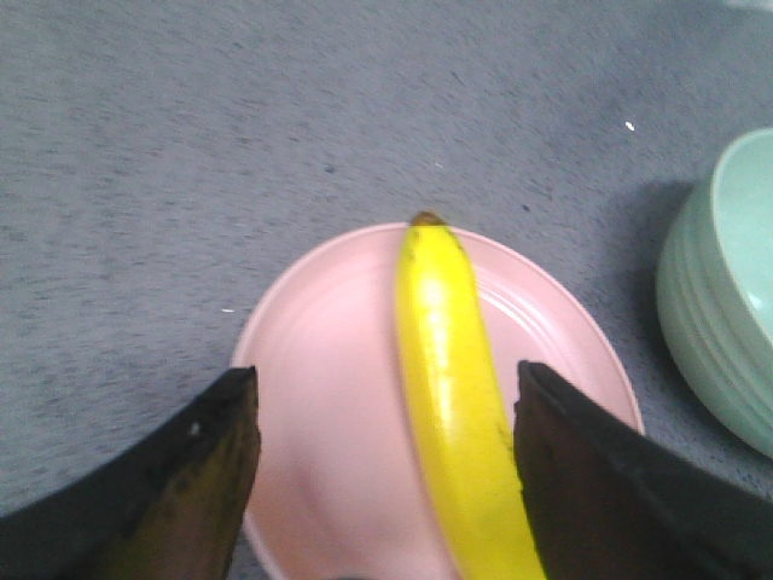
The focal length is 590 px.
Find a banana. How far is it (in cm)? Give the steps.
Pixel: (463, 435)
Endpoints: (409, 412), (499, 391)
Apparent size = sqrt((499 - 409)^2 + (412 - 391)^2) = 92 px
True size ≈ 3.9 cm
Depth = focal length * true size / apparent size = 590 * 3.9 / 92 = 25.0 cm
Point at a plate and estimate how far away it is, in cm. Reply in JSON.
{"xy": [336, 508], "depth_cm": 24.8}
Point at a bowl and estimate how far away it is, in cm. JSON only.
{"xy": [715, 266], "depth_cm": 26.4}
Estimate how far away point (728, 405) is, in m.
0.28
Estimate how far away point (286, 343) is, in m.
0.27
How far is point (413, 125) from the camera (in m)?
0.38
